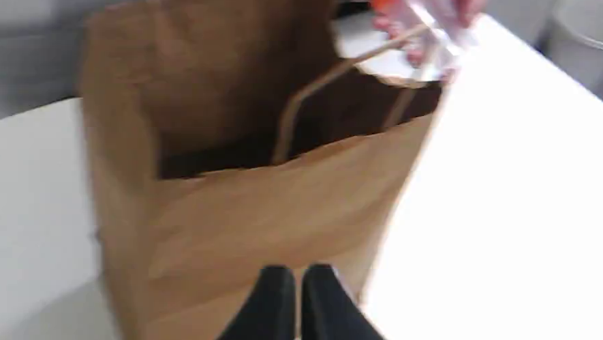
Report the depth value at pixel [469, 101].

~79 cm

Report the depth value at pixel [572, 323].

~60 cm

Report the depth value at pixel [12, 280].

~55 cm

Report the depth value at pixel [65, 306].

~54 cm

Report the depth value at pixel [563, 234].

~67 cm

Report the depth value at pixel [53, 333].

~52 cm

